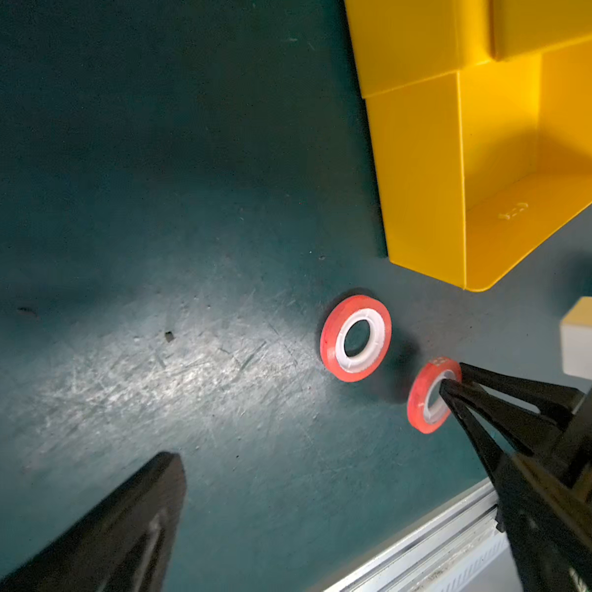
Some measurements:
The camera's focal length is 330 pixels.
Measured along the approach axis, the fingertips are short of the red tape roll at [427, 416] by 11 centimeters.
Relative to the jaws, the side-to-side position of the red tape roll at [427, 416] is 6 centimeters to the right.
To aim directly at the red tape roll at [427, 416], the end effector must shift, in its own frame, down.
